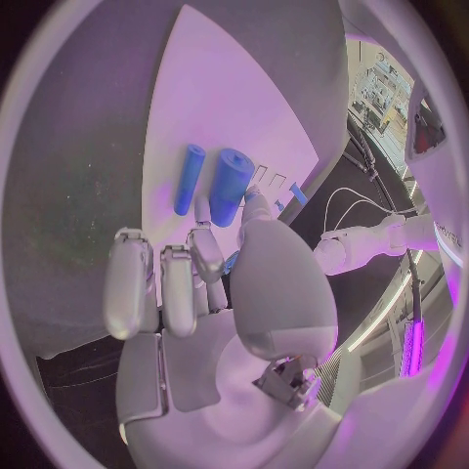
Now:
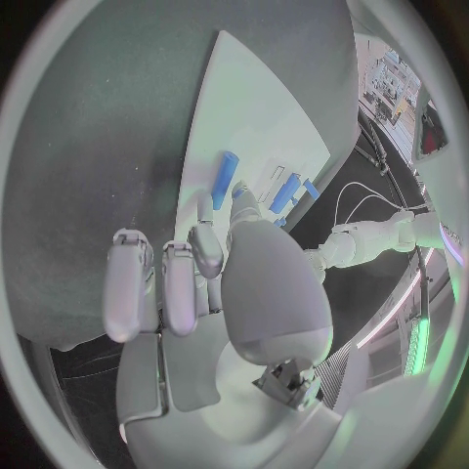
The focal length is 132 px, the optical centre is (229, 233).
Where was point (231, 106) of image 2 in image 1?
[196, 89]
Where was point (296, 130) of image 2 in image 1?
[281, 125]
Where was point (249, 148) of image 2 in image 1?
[224, 141]
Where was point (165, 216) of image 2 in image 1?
[129, 220]
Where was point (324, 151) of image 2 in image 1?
[313, 155]
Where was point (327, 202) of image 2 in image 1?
[316, 209]
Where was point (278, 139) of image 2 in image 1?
[260, 133]
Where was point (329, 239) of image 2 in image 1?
[318, 247]
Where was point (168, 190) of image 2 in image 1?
[128, 189]
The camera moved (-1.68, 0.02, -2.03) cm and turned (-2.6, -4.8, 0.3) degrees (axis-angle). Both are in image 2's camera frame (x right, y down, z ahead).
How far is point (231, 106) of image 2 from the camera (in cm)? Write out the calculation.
In image 1: (196, 89)
Lens distortion: too large to triangulate
Estimated depth ≈ 8.1 cm
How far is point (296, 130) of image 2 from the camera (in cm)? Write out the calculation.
In image 1: (281, 125)
Lens distortion: too large to triangulate
Estimated depth ≈ 13.9 cm
